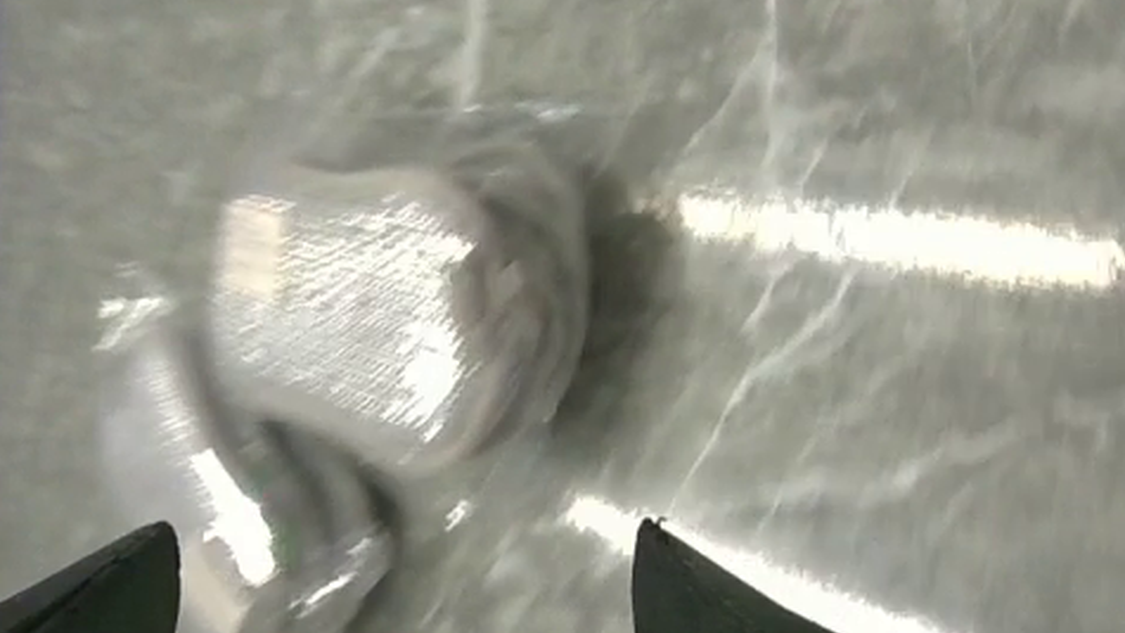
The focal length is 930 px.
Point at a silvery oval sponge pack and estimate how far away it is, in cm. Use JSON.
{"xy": [401, 304], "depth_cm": 27.1}
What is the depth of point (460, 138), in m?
0.329
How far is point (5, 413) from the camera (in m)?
0.665
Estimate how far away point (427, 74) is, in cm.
33.9
